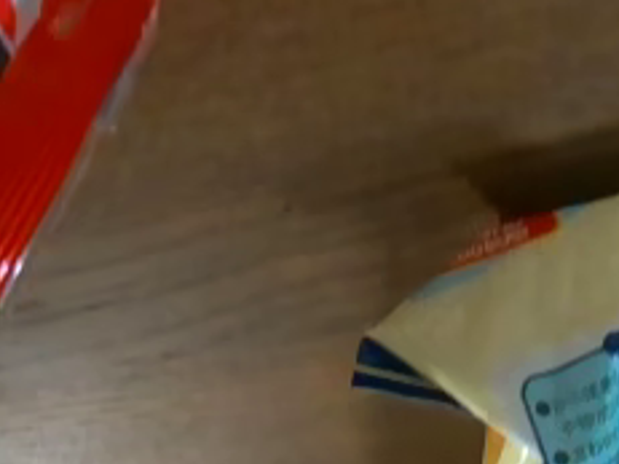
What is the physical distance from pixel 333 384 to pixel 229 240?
43mm

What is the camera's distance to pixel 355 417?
20.6 cm

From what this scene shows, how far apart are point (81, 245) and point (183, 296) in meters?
0.024

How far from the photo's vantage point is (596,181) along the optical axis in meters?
0.172

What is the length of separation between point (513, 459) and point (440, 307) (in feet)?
0.100

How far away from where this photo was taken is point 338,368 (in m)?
0.199

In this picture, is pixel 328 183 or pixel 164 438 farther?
pixel 164 438

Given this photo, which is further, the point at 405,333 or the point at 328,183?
the point at 328,183

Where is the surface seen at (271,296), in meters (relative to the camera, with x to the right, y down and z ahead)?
(-0.008, 0.014, 0.192)

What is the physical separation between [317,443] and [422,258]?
58 mm

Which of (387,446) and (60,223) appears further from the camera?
(387,446)

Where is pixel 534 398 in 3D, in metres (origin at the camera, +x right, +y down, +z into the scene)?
(0.039, 0.029, 0.145)

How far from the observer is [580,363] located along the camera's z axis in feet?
0.477

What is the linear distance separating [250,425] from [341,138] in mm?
77

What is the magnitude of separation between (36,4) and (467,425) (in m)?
0.133

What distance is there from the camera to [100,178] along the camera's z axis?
0.183 m

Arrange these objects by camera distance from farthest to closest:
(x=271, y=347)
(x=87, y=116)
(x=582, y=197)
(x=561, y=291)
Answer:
1. (x=271, y=347)
2. (x=582, y=197)
3. (x=561, y=291)
4. (x=87, y=116)

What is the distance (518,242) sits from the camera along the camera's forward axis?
162mm

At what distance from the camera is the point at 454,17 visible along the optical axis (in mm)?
161

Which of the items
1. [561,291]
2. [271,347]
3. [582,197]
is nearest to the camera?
[561,291]

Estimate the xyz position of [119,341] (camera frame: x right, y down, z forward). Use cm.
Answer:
(-4.3, 2.6, 20.2)

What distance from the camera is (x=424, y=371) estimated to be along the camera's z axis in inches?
6.00

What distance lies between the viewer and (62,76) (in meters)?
0.128
